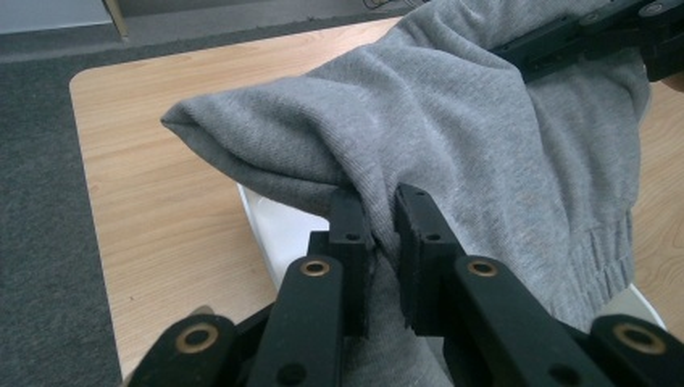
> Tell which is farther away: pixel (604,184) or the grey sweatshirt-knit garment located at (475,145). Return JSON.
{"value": "pixel (604,184)"}
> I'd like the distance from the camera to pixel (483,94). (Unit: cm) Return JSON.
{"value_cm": 15.1}
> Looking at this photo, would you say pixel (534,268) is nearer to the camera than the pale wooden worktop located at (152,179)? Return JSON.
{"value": true}
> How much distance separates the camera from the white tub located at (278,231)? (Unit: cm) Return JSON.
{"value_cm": 31.6}
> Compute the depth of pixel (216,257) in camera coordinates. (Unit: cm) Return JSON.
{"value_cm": 29.4}
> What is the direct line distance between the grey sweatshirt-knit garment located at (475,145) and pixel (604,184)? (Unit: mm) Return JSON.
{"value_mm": 103}
